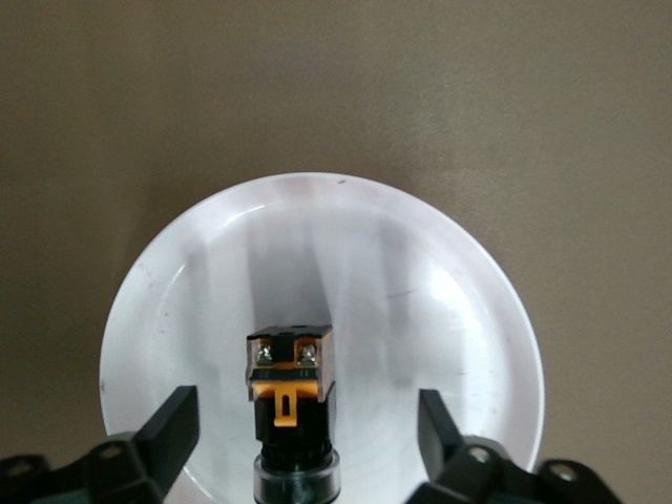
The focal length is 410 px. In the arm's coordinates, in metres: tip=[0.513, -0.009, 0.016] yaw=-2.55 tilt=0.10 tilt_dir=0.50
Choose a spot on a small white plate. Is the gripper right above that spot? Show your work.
Small white plate: at (343, 251)
Where the gripper would land: (311, 401)
Error right in the image: about 0.013 m
Error up in the image: about 0.059 m
Image right, in the arm's axes = (cos(yaw), sin(yaw)) = (cos(-2.55), sin(-2.55)) = (-0.830, -0.558)
Image up, in the arm's axes = (-sin(yaw), cos(yaw)) = (0.558, -0.830)
Move = error right * image right + error up * image up = 0.013 * (-0.830, -0.558) + 0.059 * (0.558, -0.830) = (0.022, -0.056) m
Goal = tip + move = (0.513, -0.009) + (0.022, -0.056) = (0.535, -0.065) m
Distance to move = sqrt(0.022^2 + (-0.056)^2) = 0.060 m
Lined up (within 0.02 m)? 0.060 >= 0.02, so no
